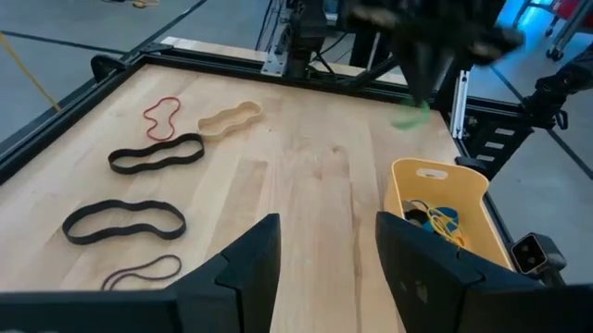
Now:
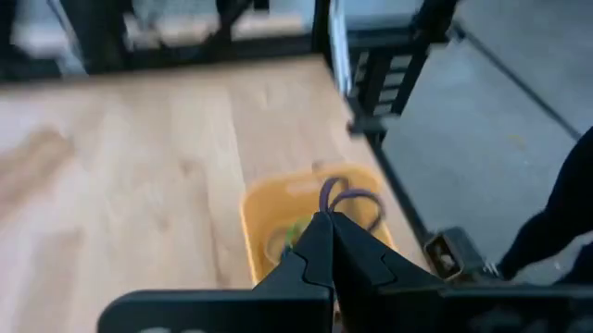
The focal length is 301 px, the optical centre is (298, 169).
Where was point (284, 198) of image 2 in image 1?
[413, 178]
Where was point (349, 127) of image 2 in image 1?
[457, 160]
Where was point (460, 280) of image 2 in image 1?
[542, 269]
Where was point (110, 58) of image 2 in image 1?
[294, 72]
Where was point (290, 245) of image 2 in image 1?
[407, 212]
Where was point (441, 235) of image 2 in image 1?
[531, 235]
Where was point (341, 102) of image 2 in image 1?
[452, 143]
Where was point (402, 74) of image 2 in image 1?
[502, 144]
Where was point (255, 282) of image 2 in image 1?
[399, 205]
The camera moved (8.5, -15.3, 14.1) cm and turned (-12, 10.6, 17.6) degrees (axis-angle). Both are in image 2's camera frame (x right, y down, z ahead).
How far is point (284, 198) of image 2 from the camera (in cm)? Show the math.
Same point in image 1: (413, 178)
Lens distortion: small
Corrected for the turn = (413, 178) rotated by (12, -10.6, -17.6) degrees = (343, 90)
Shift in y = 90 − 198 = -108 px
Pixels from centre = 90 − 169 = -79 px
Depth = (focal length × move down − pixels from centre × move ahead) ÷ shift = (301 × (-15.3) − (-79) × 14.1) ÷ (-108) = (-4605.3 − (-1113.9)) ÷ (-108) = -3491.4 ÷ (-108) = 32.3 cm
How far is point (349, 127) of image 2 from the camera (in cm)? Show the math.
Same point in image 1: (457, 160)
Lens distortion: small
Corrected for the turn = (457, 160) rotated by (12, -10.6, -17.6) degrees = (378, 61)
Shift in y = 61 − 127 = -66 px
Pixels from centre = 61 − 169 = -108 px
Depth = (focal length × move down − pixels from centre × move ahead) ÷ shift = (301 × (-15.3) − (-108) × 14.1) ÷ (-66) = (-4605.3 − (-1522.8)) ÷ (-66) = -3082.5 ÷ (-66) = 46.7 cm
